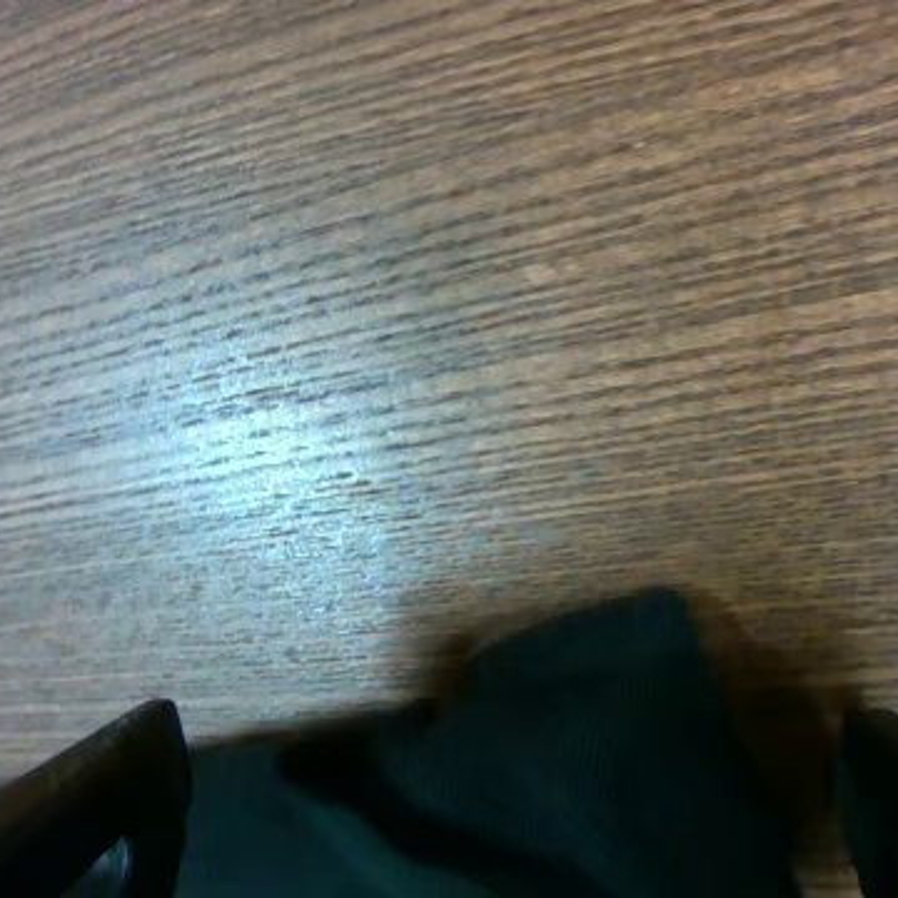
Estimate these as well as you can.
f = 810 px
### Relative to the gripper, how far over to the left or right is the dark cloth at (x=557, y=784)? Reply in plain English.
0.4 centimeters to the right, more or less.

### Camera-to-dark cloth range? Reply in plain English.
That's 10.4 centimeters.

